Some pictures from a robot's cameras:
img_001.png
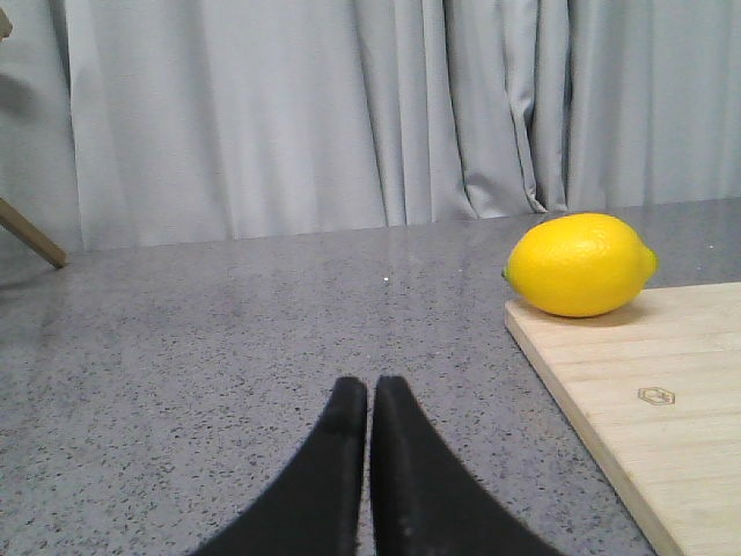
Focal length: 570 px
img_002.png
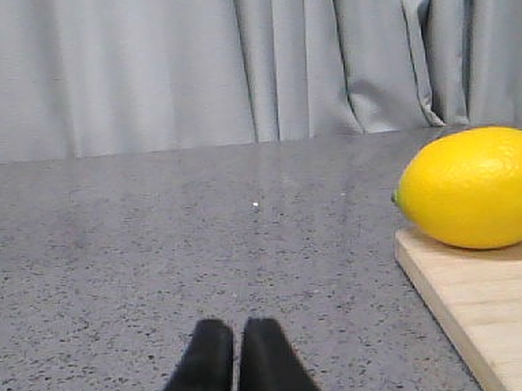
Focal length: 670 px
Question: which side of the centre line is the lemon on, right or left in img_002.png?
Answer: right

